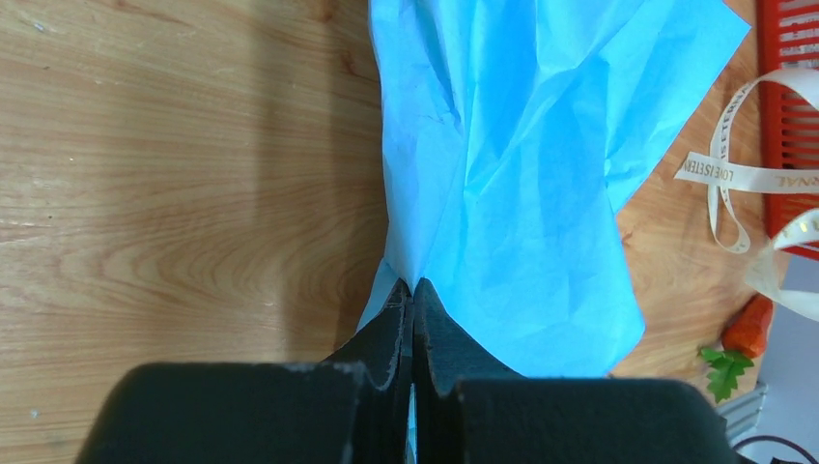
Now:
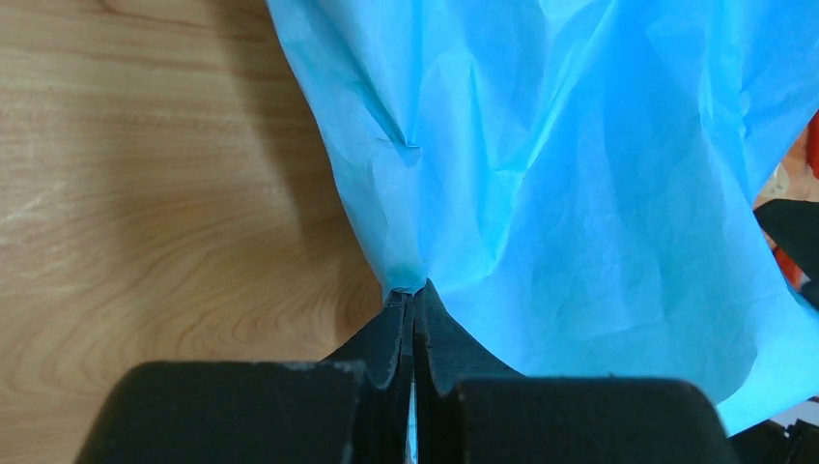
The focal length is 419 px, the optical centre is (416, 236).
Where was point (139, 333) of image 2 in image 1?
[322, 267]
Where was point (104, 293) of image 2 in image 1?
[312, 235]
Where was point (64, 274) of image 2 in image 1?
[297, 218]
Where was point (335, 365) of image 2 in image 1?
on the gripper
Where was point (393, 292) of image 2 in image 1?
on the gripper
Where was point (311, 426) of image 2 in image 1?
on the gripper
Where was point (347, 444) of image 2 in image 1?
on the gripper
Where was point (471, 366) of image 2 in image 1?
on the gripper
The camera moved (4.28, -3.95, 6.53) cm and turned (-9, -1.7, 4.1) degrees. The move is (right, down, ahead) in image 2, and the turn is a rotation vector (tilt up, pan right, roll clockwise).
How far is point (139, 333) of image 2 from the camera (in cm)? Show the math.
Match in image 1: (322, 267)
Lens distortion: small
Without the rotation = (322, 267) rotated by (9, 1.7, -4.1) degrees = (335, 207)
Disparity in x = 335 - 139 = 196 px
Pixels from centre = 335 - 416 = -81 px
Depth = (focal length * move right - pixels from centre * move ahead) / disparity = (419 * 4.28 - (-81) * 6.53) / 196 = (1793.32 - (-528.93)) / 196 = 2322.25 / 196 = 11.8 cm
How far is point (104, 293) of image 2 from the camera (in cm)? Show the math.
Match in image 1: (312, 235)
Lens distortion: small
Without the rotation = (312, 235) rotated by (9, 1.7, -4.1) degrees = (322, 176)
Disparity in x = 322 - 104 = 218 px
Pixels from centre = 322 - 416 = -94 px
Depth = (focal length * move right - pixels from centre * move ahead) / disparity = (419 * 4.28 - (-94) * 6.53) / 218 = (1793.32 - (-613.82)) / 218 = 2407.14 / 218 = 11.0 cm
